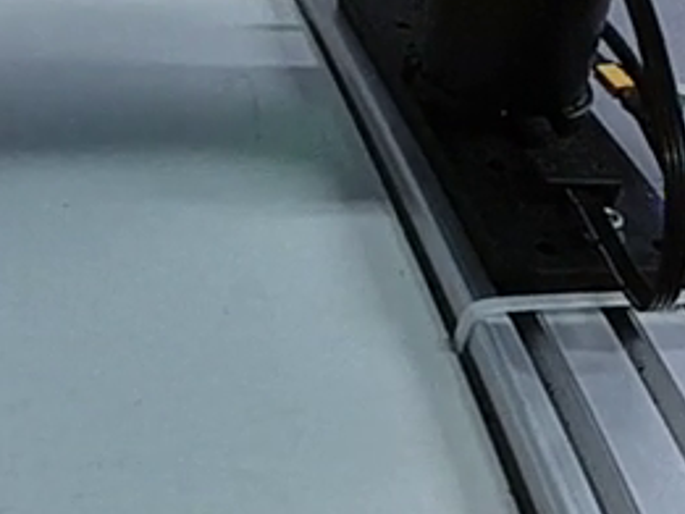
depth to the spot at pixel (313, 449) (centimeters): 20.6
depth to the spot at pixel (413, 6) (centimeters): 36.9
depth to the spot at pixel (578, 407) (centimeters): 21.7
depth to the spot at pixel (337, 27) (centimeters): 36.5
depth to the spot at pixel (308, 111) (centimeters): 32.9
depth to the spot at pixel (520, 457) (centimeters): 20.6
